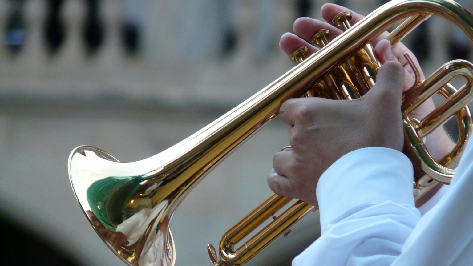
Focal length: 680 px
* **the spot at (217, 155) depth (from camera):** 62.9 cm
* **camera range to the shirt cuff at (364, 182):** 50.7 cm
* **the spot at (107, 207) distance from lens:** 63.6 cm
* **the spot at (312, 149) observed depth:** 56.5 cm
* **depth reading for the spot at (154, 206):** 64.1 cm
